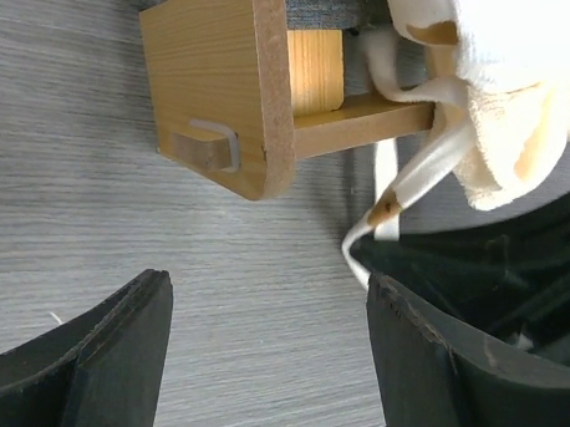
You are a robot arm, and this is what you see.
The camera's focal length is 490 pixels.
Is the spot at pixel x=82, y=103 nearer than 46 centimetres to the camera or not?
yes
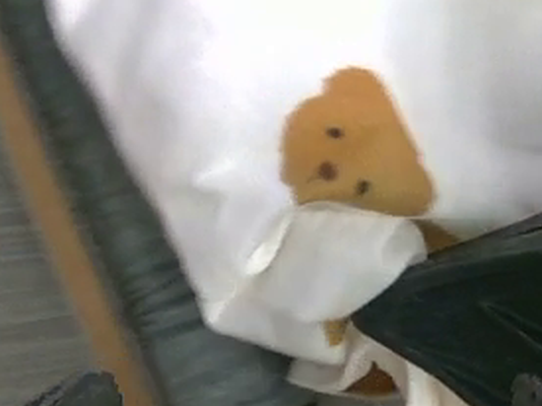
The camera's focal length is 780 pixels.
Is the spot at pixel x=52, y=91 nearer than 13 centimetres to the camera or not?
no
